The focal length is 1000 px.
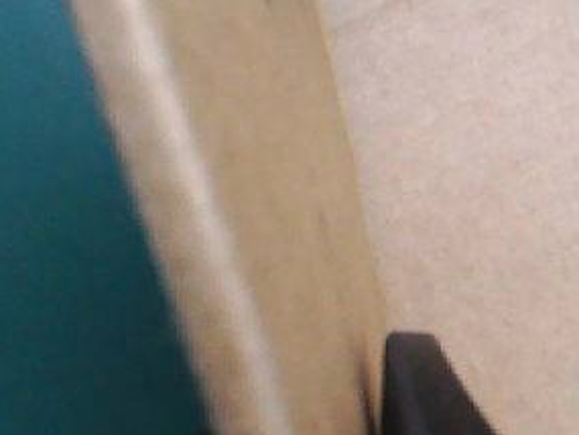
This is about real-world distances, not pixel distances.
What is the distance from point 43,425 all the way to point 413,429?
0.462ft

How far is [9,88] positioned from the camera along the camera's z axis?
0.668 ft

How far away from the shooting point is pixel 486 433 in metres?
0.09

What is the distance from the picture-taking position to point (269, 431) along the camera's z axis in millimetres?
75

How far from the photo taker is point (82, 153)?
0.21m

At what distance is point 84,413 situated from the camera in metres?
0.22

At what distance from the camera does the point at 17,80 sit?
0.666ft

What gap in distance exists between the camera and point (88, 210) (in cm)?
20.8

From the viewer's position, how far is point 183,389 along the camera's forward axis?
0.708ft

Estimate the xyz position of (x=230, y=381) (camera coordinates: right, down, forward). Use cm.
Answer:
(-0.4, 1.2, 7.4)

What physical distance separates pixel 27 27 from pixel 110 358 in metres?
0.07

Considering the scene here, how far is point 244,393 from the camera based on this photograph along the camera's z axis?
7.4 cm

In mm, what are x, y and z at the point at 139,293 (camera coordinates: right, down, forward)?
(-31, 16, 212)

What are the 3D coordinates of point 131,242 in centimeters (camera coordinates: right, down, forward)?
(-3.2, 0.5, 20.9)
